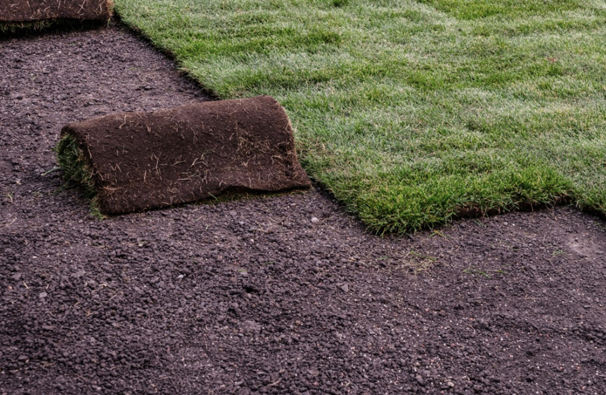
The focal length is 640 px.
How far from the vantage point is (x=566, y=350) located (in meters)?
2.96

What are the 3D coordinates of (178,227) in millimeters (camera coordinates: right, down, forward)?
(-721, 171, 3711)

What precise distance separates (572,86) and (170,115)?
3.58m

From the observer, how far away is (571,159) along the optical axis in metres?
4.50

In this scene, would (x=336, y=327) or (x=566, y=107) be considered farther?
(x=566, y=107)

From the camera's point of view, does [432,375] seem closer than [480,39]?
Yes

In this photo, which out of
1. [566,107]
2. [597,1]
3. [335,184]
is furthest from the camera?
[597,1]

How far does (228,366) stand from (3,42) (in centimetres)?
492

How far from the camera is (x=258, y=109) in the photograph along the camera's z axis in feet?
14.0

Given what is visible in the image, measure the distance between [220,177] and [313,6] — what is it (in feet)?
12.9

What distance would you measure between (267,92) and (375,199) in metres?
1.84

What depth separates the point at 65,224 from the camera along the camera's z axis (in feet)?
12.0

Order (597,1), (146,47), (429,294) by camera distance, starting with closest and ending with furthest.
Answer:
1. (429,294)
2. (146,47)
3. (597,1)

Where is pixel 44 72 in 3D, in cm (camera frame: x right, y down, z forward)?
(-231, -111, 572)

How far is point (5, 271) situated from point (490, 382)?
2416 mm

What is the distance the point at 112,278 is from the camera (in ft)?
10.7

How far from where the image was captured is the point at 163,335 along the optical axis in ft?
9.65

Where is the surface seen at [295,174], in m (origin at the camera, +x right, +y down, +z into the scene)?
(-0.05, -0.15, 4.17)

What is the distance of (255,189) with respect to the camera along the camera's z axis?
4043 millimetres

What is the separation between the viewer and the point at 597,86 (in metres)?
5.60

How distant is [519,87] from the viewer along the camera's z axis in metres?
5.57

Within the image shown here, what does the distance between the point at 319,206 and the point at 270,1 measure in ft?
13.3

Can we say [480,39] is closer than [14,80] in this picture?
No
